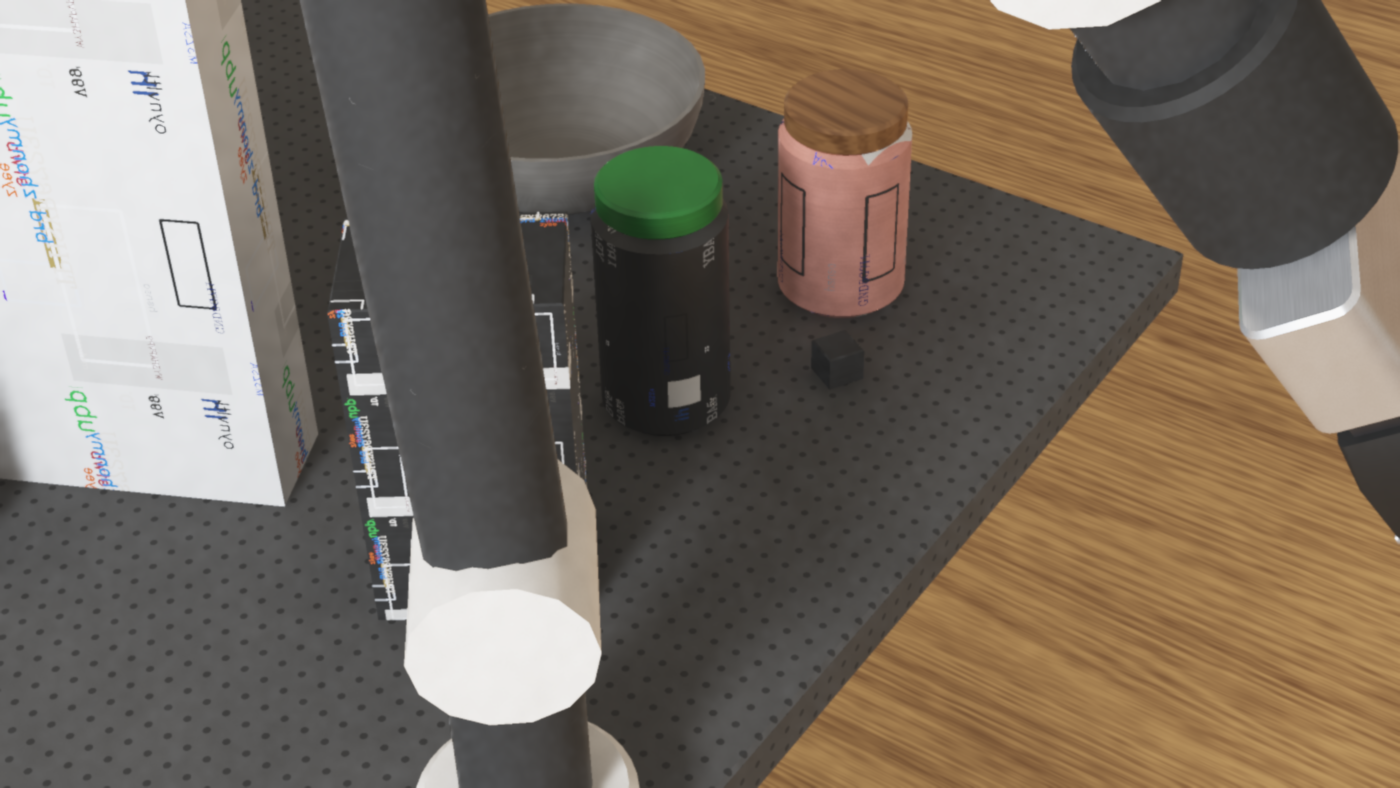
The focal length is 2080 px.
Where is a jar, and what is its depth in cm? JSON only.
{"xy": [662, 289], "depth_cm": 97.4}
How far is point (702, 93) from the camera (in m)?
1.17
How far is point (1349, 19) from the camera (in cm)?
318.0
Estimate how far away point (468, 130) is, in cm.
60.6
